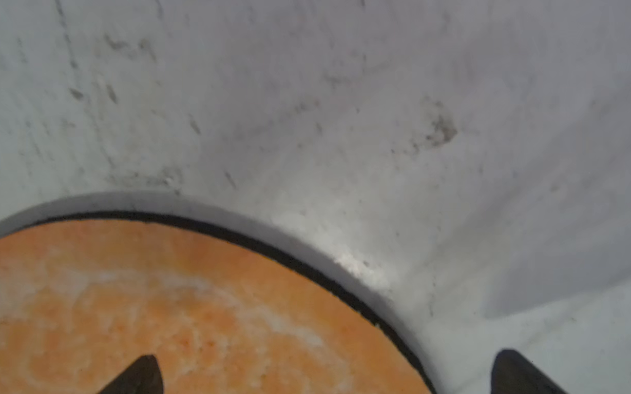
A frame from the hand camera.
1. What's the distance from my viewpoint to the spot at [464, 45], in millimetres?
80 mm
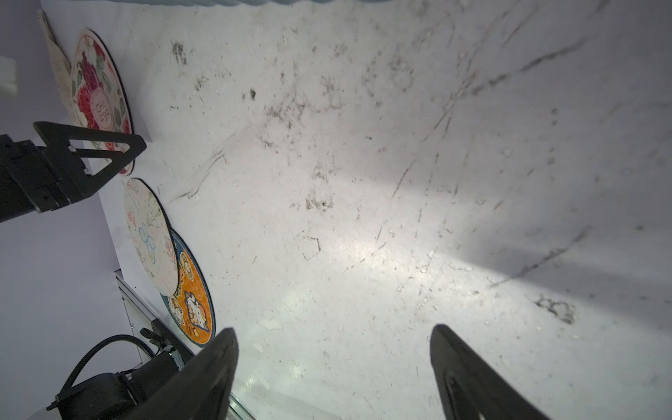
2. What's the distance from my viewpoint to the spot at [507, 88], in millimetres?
92 mm
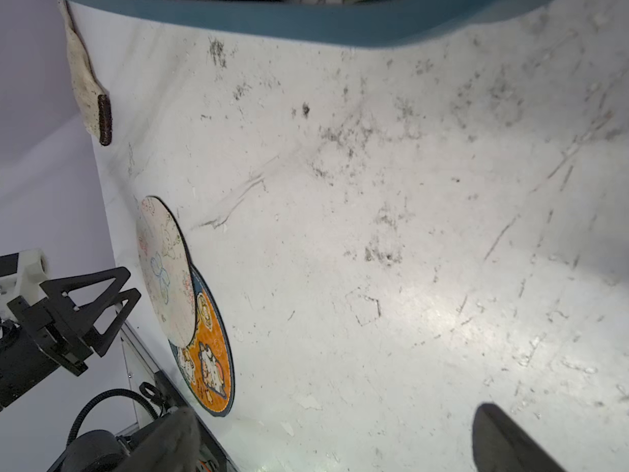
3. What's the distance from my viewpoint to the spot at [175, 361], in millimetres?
478 mm
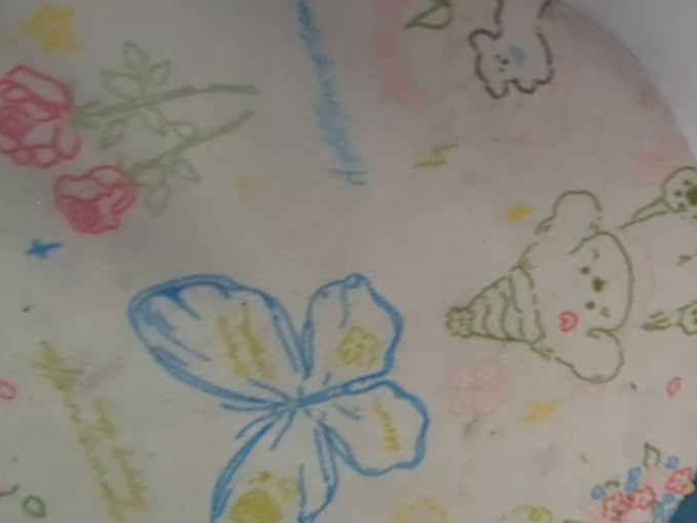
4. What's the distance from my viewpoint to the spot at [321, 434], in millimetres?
151 mm
